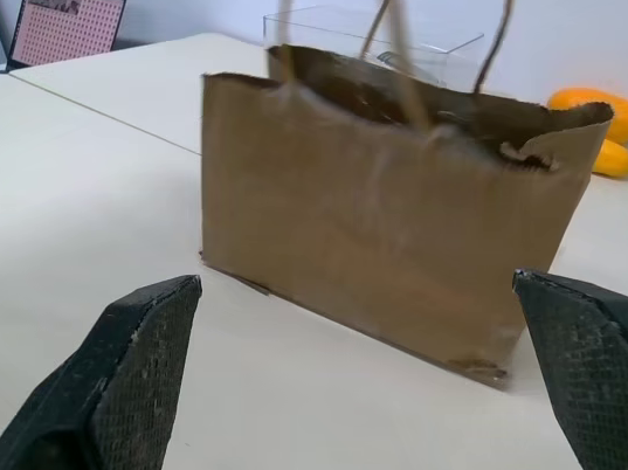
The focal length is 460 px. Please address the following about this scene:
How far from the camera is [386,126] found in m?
0.232

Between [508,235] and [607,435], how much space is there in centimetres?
16.6

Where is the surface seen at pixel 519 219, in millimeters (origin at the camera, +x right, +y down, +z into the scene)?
(98, -7, 221)

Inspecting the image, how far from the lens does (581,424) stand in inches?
3.03

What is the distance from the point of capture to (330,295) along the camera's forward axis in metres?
0.286

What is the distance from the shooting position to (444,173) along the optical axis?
227 mm

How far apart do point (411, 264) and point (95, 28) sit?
96.8 centimetres

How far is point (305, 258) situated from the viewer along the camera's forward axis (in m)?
0.283

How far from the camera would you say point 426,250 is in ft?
0.807

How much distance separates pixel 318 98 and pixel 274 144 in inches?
1.43

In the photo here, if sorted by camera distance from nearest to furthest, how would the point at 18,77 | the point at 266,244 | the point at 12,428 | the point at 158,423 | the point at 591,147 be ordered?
the point at 12,428 → the point at 158,423 → the point at 591,147 → the point at 266,244 → the point at 18,77

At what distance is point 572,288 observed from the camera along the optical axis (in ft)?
0.270

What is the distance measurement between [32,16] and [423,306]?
1128mm

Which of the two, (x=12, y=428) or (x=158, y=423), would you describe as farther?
(x=158, y=423)

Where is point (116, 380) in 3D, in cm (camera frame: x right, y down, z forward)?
(-2.6, 2.0, 6.1)

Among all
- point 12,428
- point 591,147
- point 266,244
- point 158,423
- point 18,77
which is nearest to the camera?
point 12,428

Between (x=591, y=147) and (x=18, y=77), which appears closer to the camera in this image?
(x=591, y=147)

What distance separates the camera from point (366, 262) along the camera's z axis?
26.5cm

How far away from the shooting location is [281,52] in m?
0.253

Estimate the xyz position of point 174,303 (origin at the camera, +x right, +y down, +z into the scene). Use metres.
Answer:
(-0.026, 0.013, 0.084)

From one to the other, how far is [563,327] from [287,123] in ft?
0.638

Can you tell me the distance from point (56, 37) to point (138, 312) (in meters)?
1.143

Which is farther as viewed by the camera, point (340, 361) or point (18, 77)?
point (18, 77)
